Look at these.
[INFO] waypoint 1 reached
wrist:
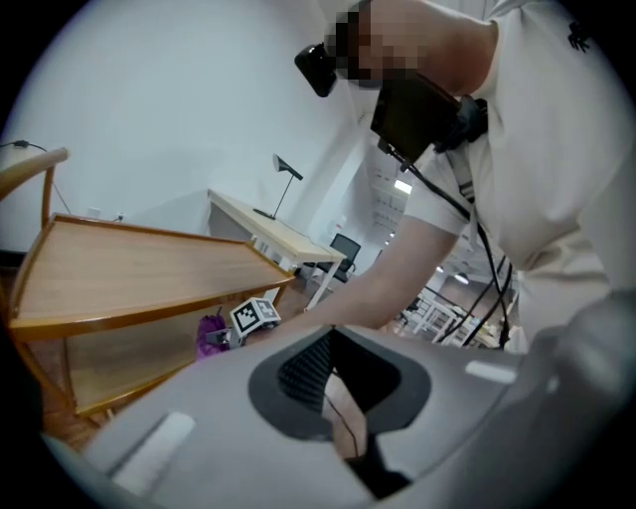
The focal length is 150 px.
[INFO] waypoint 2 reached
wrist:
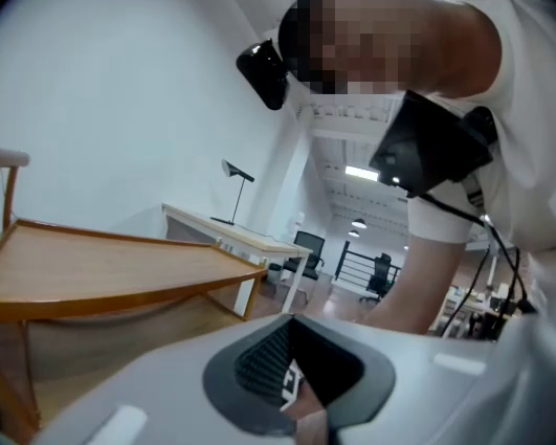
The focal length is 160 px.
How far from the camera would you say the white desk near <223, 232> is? 0.73 metres.
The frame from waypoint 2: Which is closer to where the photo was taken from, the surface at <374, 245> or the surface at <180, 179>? The surface at <180, 179>.
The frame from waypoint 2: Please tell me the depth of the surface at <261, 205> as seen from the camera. 2.09 metres.
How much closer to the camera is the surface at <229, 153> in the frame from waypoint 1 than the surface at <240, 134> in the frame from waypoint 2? 0.63 metres.
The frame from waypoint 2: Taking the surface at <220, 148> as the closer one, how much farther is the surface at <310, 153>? 1.75 metres.
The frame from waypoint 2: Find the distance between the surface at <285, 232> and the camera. 2.67 metres.
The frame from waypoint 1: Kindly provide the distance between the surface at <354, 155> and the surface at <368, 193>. 2.15 metres.
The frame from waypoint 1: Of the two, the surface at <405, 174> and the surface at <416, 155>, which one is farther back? The surface at <405, 174>.
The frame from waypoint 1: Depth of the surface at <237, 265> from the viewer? 0.39 metres.
